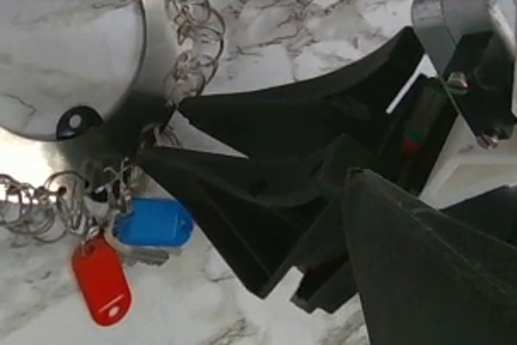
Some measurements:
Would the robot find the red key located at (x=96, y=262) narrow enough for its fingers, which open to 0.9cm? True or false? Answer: False
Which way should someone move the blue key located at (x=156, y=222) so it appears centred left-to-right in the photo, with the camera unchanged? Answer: Right
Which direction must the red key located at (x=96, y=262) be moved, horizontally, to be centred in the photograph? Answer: Right
